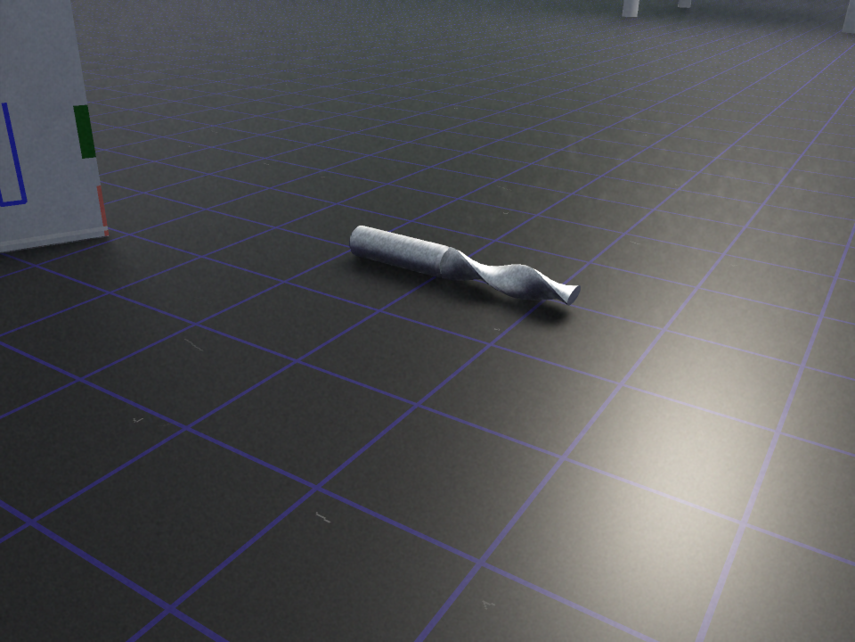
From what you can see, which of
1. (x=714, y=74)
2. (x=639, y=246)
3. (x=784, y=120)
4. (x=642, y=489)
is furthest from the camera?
(x=714, y=74)

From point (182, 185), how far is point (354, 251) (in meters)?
0.133

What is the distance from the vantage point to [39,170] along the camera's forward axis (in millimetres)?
288

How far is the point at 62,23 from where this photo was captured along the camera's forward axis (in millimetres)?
273

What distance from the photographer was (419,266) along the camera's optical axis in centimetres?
28.0

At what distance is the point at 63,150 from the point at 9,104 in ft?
0.077

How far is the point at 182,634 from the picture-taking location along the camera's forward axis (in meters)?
0.135

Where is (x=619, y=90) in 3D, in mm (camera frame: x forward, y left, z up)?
(675, -170, 204)

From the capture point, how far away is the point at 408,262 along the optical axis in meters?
0.282

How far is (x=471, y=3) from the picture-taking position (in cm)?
166.3

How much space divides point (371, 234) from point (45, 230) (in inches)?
5.02

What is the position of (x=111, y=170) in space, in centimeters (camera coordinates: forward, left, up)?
(39.9, 16.5, 7.8)

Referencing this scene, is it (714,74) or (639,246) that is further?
(714,74)

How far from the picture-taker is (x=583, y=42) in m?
1.019

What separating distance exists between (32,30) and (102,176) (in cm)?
12.6

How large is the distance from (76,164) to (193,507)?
0.184 m

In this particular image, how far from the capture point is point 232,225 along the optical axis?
1.079 ft

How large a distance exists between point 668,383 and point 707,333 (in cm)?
4.0

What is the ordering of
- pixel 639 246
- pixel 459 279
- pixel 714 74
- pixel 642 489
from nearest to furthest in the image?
pixel 642 489, pixel 459 279, pixel 639 246, pixel 714 74

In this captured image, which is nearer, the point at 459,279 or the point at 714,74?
the point at 459,279

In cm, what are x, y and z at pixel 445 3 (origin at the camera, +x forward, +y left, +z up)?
(163.9, -3.9, 68.2)

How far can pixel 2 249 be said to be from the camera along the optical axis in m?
0.291

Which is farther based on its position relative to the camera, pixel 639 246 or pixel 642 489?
pixel 639 246
